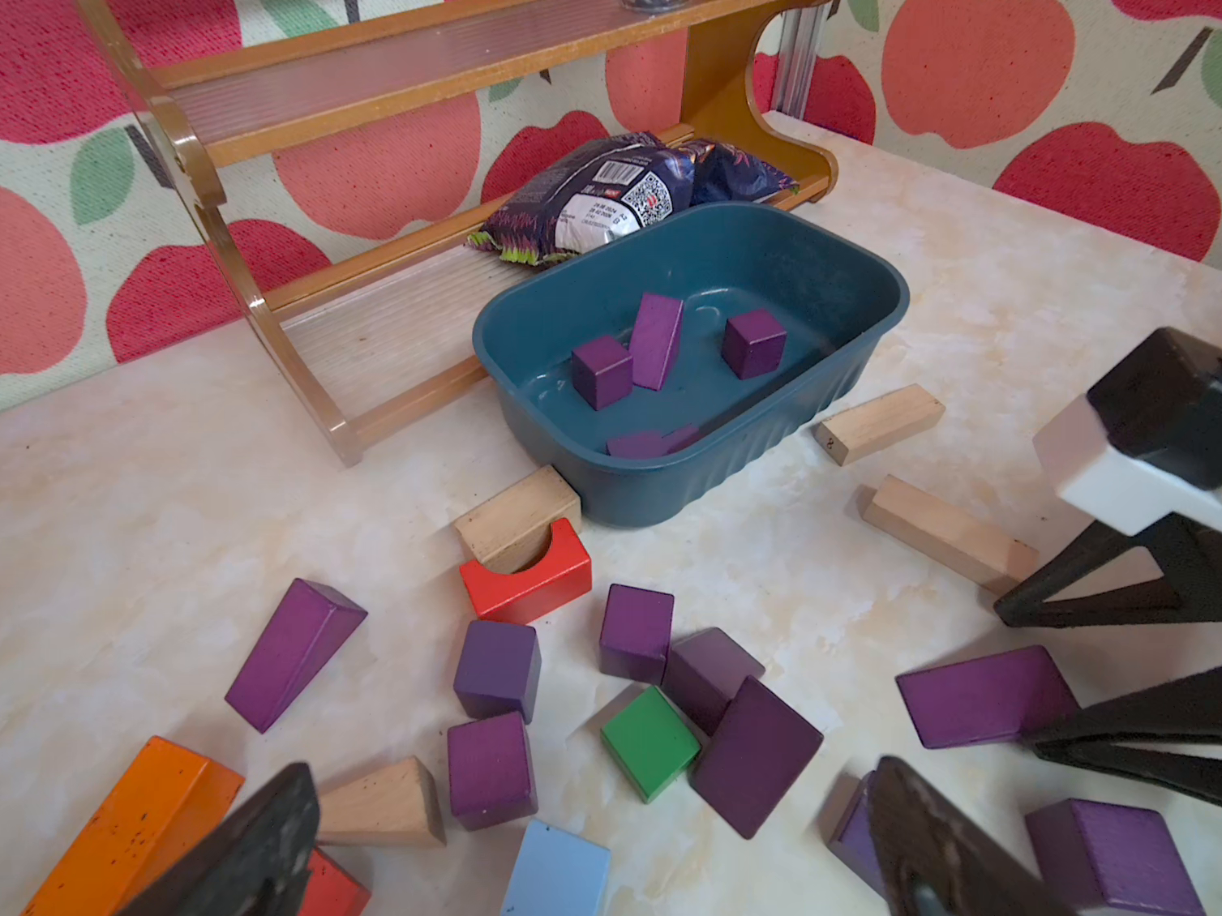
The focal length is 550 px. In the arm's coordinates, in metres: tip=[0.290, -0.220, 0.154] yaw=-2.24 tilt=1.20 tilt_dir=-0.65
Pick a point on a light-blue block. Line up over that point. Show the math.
Light-blue block: at (555, 875)
Going straight down, the gripper lands at: (598, 882)
Gap right in the image ≈ -0.015 m
Gap up in the image ≈ 0.002 m
Image right, in the arm's axes = (cos(yaw), sin(yaw)) = (cos(-2.24), sin(-2.24)) = (-0.620, -0.784)
Image up, in the arm's axes = (-sin(yaw), cos(yaw)) = (0.784, -0.620)
Move = gap right × image right + gap up × image up = -0.015 × (-0.620, -0.784) + 0.002 × (0.784, -0.620) = (0.011, 0.011) m
Target = tip + move = (0.290, -0.220) + (0.011, 0.011) = (0.301, -0.209) m
Length of the move = √(0.011² + 0.011²) = 0.016 m
Lined up before the move (within 0.02 m)? 0.016 < 0.02, so yes
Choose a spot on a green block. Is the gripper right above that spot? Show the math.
Green block: at (651, 742)
Going straight down, the gripper lands at: (598, 882)
Gap right in the image ≈ 0.022 m
Gap up in the image ≈ 0.045 m
Image right, in the arm's axes = (cos(yaw), sin(yaw)) = (cos(-2.24), sin(-2.24)) = (-0.620, -0.784)
Image up, in the arm's axes = (-sin(yaw), cos(yaw)) = (0.784, -0.620)
Move = gap right × image right + gap up × image up = 0.022 × (-0.620, -0.784) + 0.045 × (0.784, -0.620) = (0.022, -0.045) m
Target = tip + move = (0.290, -0.220) + (0.022, -0.045) = (0.312, -0.265) m
Length of the move = √(0.022² + (-0.045)²) = 0.050 m
Lined up (within 0.02 m)? 0.050 ≥ 0.02, so no
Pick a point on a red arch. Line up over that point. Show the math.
Red arch: at (523, 582)
Going straight down, the gripper lands at: (598, 882)
Gap right in the image ≈ -0.034 m
Gap up in the image ≈ 0.107 m
Image right, in the arm's axes = (cos(yaw), sin(yaw)) = (cos(-2.24), sin(-2.24)) = (-0.620, -0.784)
Image up, in the arm's axes = (-sin(yaw), cos(yaw)) = (0.784, -0.620)
Move = gap right × image right + gap up × image up = -0.034 × (-0.620, -0.784) + 0.107 × (0.784, -0.620) = (0.105, -0.040) m
Target = tip + move = (0.290, -0.220) + (0.105, -0.040) = (0.395, -0.260) m
Length of the move = √(0.105² + (-0.040)²) = 0.112 m
Lined up before the move (within 0.02 m)? 0.112 ≥ 0.02, so no
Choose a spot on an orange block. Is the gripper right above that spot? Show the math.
Orange block: at (135, 830)
Going straight down, the gripper lands at: (598, 882)
Gap right in the image ≈ -0.165 m
Gap up in the image ≈ 0.015 m
Image right, in the arm's axes = (cos(yaw), sin(yaw)) = (cos(-2.24), sin(-2.24)) = (-0.620, -0.784)
Image up, in the arm's axes = (-sin(yaw), cos(yaw)) = (0.784, -0.620)
Move = gap right × image right + gap up × image up = -0.165 × (-0.620, -0.784) + 0.015 × (0.784, -0.620) = (0.114, 0.120) m
Target = tip + move = (0.290, -0.220) + (0.114, 0.120) = (0.404, -0.100) m
Length of the move = √(0.114² + 0.120²) = 0.166 m
Lined up (within 0.02 m)? 0.166 ≥ 0.02, so no
